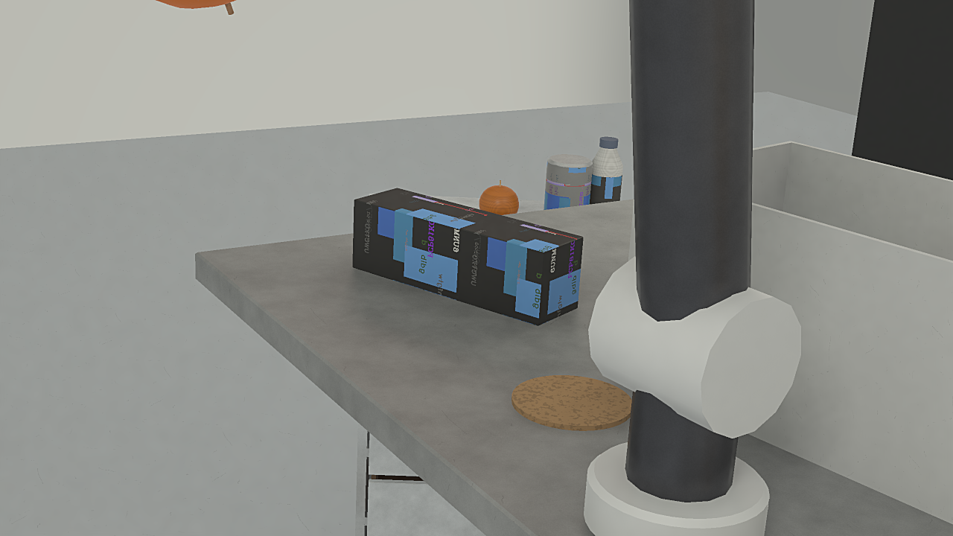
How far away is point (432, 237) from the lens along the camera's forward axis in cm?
119.6

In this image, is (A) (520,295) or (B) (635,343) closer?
(B) (635,343)

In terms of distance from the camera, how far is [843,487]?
2.909 ft

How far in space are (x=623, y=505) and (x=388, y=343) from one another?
1.178ft

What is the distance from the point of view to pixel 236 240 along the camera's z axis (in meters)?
4.178

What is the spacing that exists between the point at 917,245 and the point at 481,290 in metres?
0.374

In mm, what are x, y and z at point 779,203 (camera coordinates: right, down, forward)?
(262, -56, 1131)

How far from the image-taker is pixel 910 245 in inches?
41.41

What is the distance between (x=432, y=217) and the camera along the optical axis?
3.941ft

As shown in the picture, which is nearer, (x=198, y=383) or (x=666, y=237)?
(x=666, y=237)

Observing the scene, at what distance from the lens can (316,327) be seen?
1.114m

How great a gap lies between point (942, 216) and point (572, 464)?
37.1cm

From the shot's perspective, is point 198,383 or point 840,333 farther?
point 198,383

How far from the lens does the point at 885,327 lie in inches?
33.76

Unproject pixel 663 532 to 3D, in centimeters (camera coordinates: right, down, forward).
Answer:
(11.0, 15.5, 76.5)

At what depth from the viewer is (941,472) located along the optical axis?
846 mm

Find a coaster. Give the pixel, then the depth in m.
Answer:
(572,403), 0.985 m

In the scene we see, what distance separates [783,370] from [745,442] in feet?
0.617
